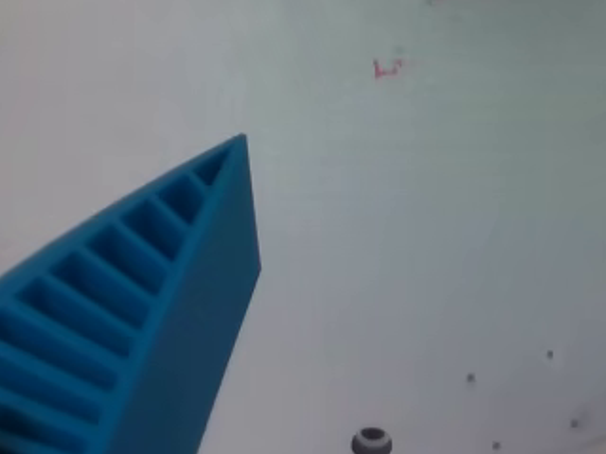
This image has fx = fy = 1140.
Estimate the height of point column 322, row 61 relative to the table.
0.0 in

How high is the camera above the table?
16.5 in

